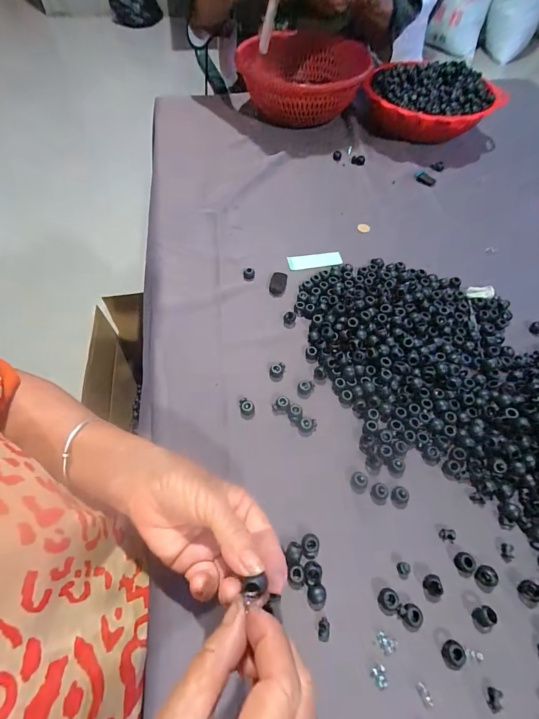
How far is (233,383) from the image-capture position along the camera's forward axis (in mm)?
385

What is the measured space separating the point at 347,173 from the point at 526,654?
2.263ft

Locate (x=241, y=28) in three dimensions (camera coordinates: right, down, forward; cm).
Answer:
(-6.1, -72.6, 72.7)

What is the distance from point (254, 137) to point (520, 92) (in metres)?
0.72

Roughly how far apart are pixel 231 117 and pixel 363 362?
64.8cm

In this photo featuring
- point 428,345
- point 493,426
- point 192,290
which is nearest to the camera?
point 493,426

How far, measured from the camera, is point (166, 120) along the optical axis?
2.273ft

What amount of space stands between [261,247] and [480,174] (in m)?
0.43

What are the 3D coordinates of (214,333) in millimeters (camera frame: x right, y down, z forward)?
(-70, -32, 418)

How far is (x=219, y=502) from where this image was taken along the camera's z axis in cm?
22.9

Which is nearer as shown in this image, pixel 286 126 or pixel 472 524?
pixel 472 524

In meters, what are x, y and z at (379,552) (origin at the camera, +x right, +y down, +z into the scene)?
(0.101, 0.177, 0.305)

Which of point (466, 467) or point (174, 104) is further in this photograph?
point (174, 104)

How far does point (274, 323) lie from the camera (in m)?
0.43

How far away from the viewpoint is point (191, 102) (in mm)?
716

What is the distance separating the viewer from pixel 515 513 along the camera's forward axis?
30.9 cm

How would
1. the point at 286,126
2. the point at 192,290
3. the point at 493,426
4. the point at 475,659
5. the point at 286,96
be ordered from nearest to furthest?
the point at 475,659 → the point at 493,426 → the point at 192,290 → the point at 286,96 → the point at 286,126

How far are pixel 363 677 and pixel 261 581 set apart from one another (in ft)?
0.48

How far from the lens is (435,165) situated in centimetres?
61.4

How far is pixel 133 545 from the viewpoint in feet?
1.01

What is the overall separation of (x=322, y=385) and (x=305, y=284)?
14.7 cm

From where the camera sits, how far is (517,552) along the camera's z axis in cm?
30.0

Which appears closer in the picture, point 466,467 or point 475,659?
point 475,659
